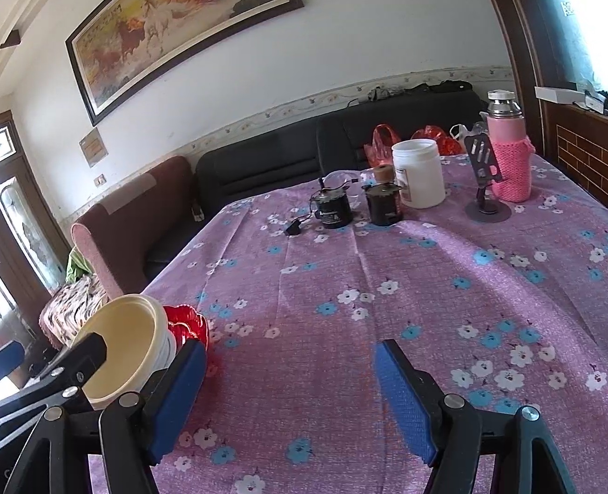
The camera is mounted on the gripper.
Q: the camera and point (500, 216) less than 0.3 metres apart? Return a boolean.
A: False
Q: Find out if point (297, 306) is farther than 0.58 metres from the camera
Return a boolean.
A: False
Q: Which is further into the scene, point (371, 275) or point (253, 78)? Tell me briefly.
A: Looks like point (253, 78).
Q: If I'm looking through this camera, how far away is point (184, 165)? Round it. Tell me briefly.
A: Point (184, 165) sits about 1.8 metres away.
Q: Find the distance between point (145, 56) and the camera. Round it. Tell me briefly.
A: It's about 1.5 metres away.
Q: What is the distance between the camera and point (212, 201)? Round it. Tell me briefly.
A: Looks like 1.7 metres.
Q: Q: distance between point (253, 78) and point (371, 275)? Round it. Tell me briefly.
A: Around 1.7 metres, point to point.
